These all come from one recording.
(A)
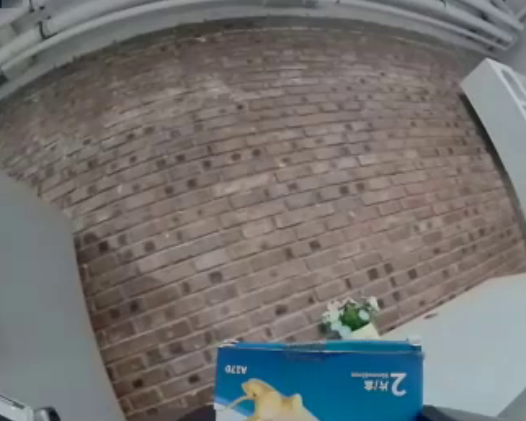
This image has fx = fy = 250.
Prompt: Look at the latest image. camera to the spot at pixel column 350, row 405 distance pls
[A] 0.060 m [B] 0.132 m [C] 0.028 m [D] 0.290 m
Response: [A] 0.060 m

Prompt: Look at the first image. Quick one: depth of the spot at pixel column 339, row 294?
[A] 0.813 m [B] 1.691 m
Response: [A] 0.813 m

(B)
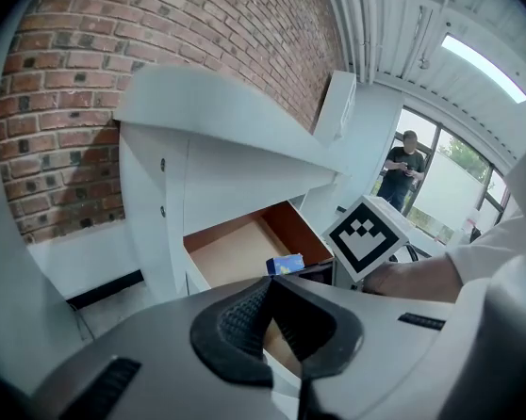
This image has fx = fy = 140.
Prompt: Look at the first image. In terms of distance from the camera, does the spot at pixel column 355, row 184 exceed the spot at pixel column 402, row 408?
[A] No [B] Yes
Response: [B] Yes

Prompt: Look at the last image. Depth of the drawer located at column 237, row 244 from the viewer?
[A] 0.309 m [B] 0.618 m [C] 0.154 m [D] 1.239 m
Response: [A] 0.309 m

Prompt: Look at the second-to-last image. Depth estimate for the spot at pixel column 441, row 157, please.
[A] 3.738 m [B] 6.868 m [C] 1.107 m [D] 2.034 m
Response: [C] 1.107 m

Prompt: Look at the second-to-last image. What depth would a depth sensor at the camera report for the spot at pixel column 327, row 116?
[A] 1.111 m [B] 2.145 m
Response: [A] 1.111 m

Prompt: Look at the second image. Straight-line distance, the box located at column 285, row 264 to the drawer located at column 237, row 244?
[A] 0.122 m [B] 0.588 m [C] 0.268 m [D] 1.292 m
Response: [A] 0.122 m

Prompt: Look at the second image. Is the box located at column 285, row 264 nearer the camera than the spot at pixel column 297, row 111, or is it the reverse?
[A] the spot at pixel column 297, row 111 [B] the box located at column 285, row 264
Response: [B] the box located at column 285, row 264

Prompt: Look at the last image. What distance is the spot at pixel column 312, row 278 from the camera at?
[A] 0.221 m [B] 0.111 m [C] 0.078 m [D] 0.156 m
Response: [D] 0.156 m

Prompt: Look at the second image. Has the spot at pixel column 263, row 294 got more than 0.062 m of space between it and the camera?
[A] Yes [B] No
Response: [A] Yes

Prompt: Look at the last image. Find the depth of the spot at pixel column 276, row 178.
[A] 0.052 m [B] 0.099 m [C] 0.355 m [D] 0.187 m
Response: [D] 0.187 m

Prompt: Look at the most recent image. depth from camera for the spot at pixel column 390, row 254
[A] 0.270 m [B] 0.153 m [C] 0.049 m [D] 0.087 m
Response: [D] 0.087 m

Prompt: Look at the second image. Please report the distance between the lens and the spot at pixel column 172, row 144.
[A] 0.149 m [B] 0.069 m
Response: [B] 0.069 m

